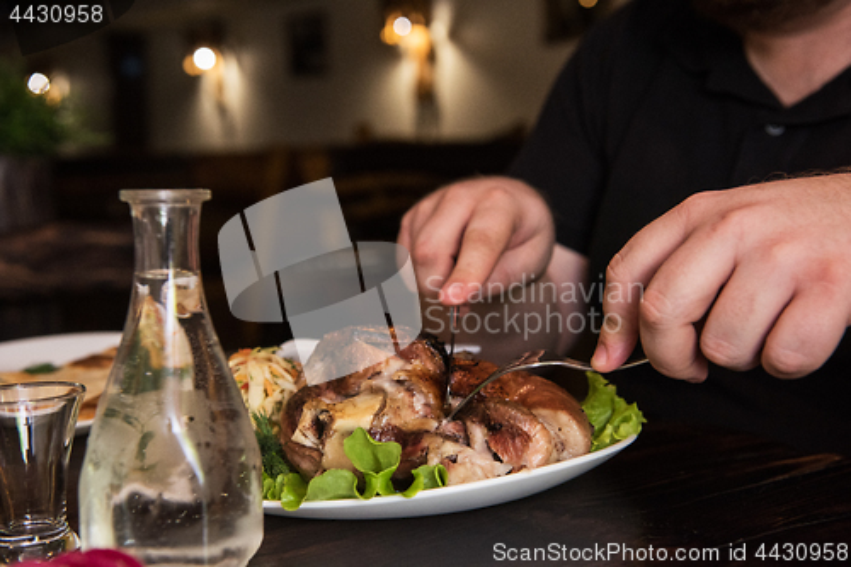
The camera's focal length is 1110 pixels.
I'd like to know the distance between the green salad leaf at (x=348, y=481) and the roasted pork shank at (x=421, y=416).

About 2.9 in.

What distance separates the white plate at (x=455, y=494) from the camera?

About 28.3 in.

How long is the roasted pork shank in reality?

About 8.3 in.

